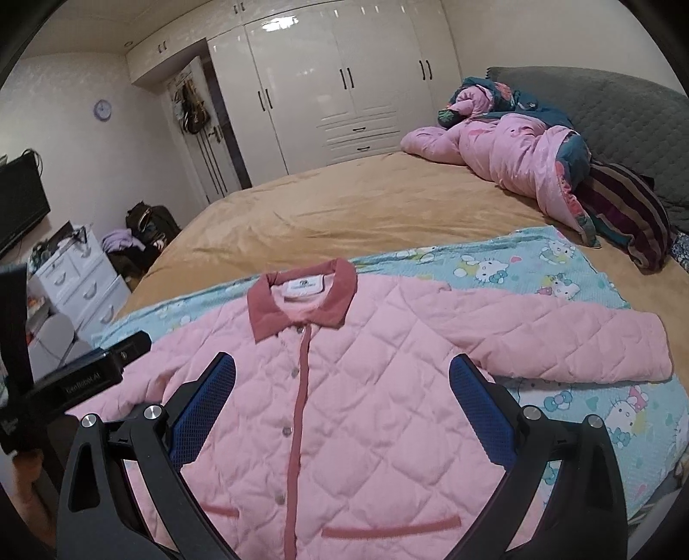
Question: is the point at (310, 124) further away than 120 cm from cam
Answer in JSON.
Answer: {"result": true}

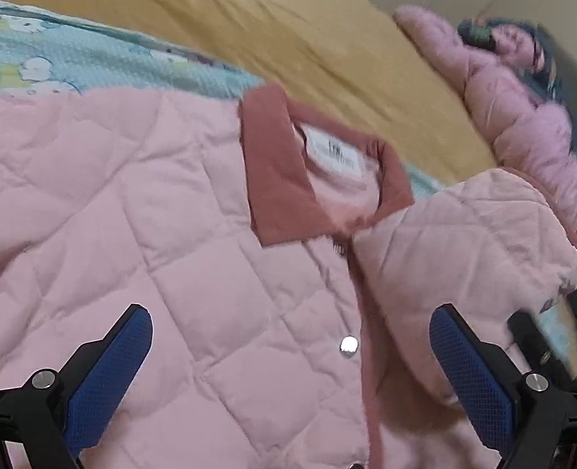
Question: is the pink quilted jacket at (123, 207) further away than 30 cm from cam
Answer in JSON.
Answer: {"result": false}

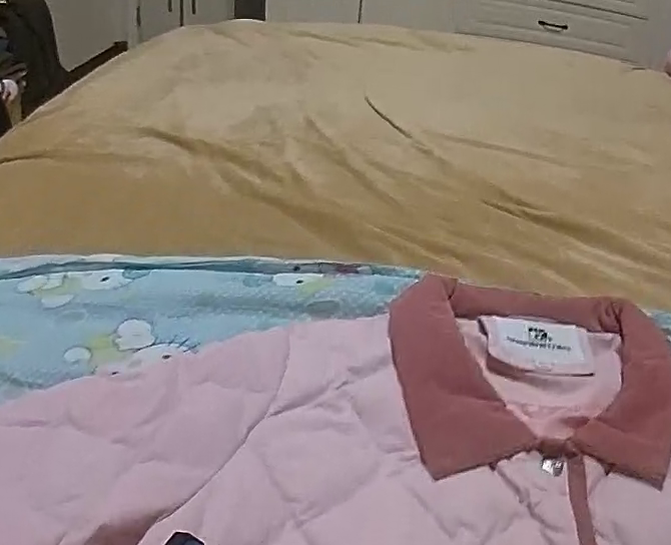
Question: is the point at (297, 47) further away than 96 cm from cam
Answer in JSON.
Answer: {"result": true}

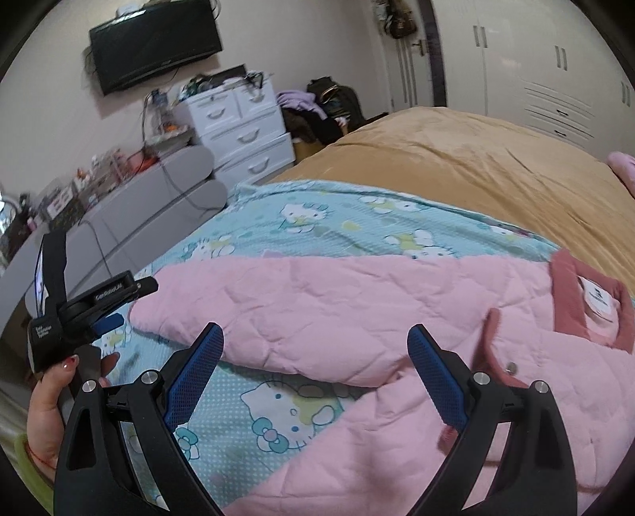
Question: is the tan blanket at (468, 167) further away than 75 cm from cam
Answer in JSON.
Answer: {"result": false}

